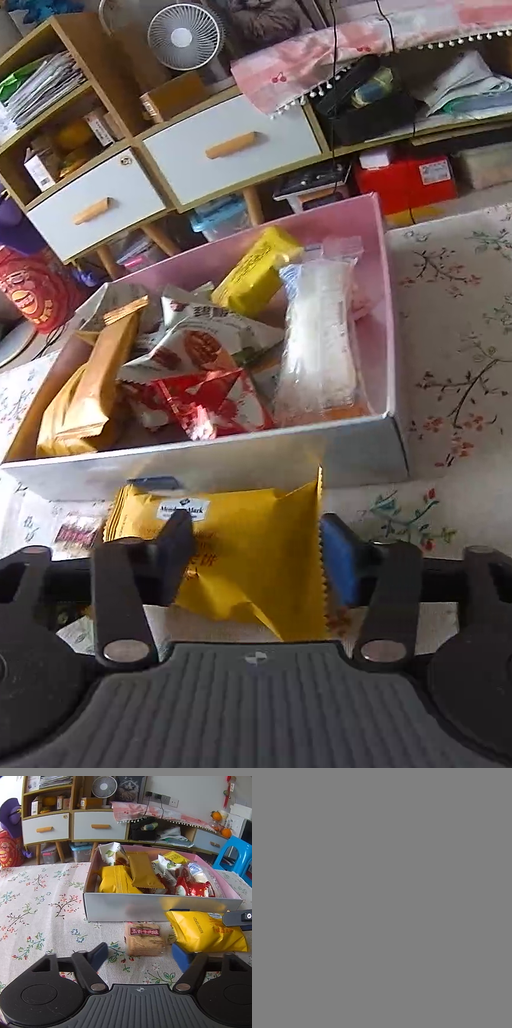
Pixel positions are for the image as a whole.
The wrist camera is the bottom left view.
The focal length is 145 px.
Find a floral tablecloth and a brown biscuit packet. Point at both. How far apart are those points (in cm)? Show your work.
Floral tablecloth: at (34, 902), depth ≈ 18.9 cm
Brown biscuit packet: at (145, 942), depth ≈ 15.0 cm
Offset in the image plane ≈ 18.4 cm
Depth offset = 18.9 − 15.0 = 3.9 cm
Straight-line distance = √(offset in the image plane² + depth offset²) = √(18.4² + 3.9²) = 18.8 cm
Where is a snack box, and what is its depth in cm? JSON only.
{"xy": [160, 908], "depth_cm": 18.2}
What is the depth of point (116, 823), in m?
0.809
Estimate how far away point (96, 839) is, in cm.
85.8
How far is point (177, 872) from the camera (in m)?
0.212
